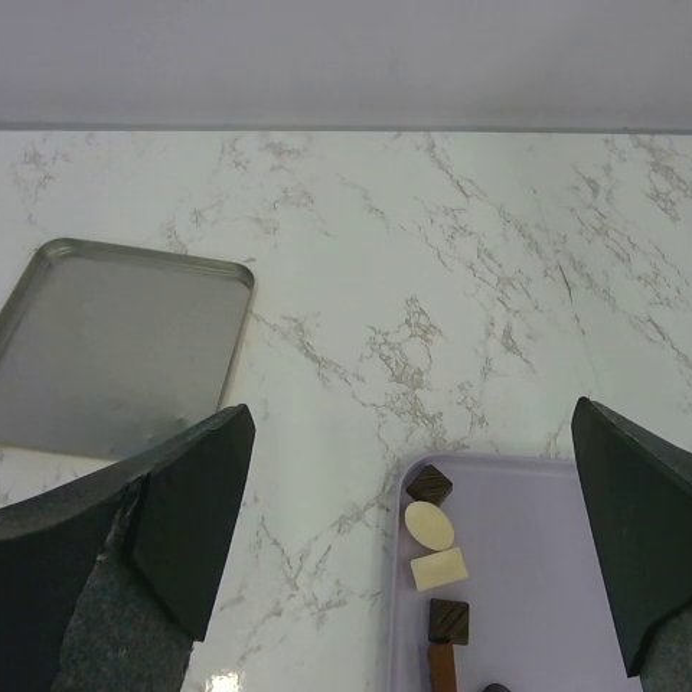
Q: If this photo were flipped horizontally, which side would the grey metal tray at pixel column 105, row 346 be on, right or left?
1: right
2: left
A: 1
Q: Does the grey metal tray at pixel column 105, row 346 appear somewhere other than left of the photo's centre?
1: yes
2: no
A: 2
